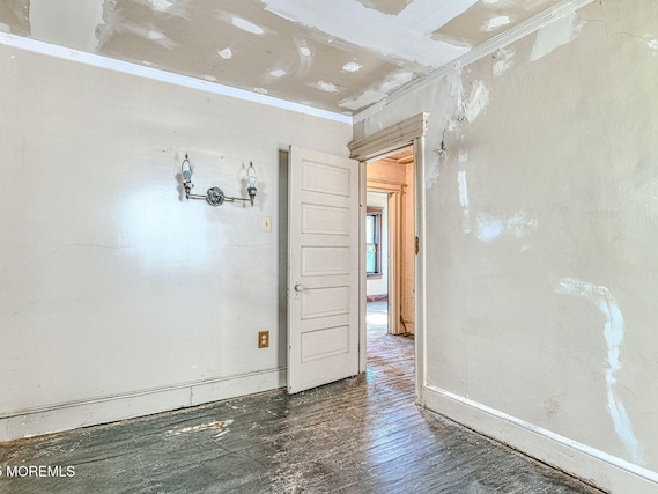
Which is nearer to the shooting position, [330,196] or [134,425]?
[134,425]

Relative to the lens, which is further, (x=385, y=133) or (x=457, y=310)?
(x=385, y=133)

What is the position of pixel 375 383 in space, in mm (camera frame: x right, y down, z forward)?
(385, 1130, 3056)

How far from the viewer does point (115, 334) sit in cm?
235

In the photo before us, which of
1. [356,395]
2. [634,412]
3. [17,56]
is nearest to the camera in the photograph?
[634,412]

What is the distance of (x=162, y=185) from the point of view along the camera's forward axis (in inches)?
99.0

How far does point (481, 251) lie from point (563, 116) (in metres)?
0.82

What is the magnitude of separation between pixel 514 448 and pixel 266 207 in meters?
2.25

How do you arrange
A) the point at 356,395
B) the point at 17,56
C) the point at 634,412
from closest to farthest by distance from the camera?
the point at 634,412 → the point at 17,56 → the point at 356,395

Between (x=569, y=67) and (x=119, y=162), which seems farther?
(x=119, y=162)

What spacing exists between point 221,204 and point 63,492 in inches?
71.1

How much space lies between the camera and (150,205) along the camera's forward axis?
2.47 m

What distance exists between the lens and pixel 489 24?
1969 mm

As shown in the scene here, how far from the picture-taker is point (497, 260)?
214 cm

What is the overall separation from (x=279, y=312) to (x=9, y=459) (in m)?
1.73

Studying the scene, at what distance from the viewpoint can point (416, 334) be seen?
104 inches

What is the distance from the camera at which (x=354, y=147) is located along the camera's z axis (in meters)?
3.25

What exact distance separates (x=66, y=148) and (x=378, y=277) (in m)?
6.72

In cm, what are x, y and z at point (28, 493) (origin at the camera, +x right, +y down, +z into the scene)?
(-134, 110, 164)

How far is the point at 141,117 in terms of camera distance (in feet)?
8.05

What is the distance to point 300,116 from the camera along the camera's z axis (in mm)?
3073

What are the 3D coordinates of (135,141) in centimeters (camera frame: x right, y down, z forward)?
(-127, -69, 243)

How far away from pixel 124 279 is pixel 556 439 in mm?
2624
